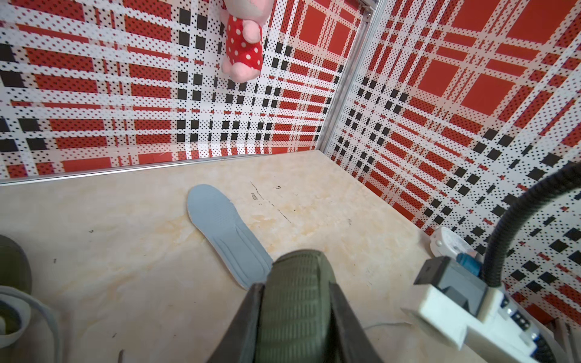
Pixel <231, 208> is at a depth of 398 mm.
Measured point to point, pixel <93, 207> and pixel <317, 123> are 642 mm apart.
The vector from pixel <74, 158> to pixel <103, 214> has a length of 161 mm.
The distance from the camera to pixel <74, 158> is 383 mm.
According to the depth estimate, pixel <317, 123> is 760 mm from the camera.
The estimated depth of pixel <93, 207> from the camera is 319 mm.
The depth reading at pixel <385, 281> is 383 mm.
